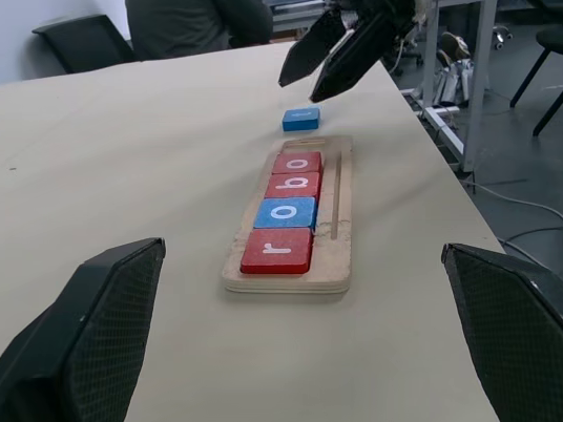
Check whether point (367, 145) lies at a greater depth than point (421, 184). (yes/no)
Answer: Yes
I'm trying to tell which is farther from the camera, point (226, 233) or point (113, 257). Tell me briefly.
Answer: Depth comparison of point (226, 233) and point (113, 257): the farther is point (226, 233).
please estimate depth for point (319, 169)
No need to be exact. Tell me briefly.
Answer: Point (319, 169) appears at a camera distance of 27 cm.
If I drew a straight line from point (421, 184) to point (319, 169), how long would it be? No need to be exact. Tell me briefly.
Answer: The 3D distance between point (421, 184) and point (319, 169) comes to 7 cm.
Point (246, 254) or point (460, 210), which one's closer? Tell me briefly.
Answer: Measured from the camera, the closer of point (460, 210) and point (246, 254) is point (246, 254).
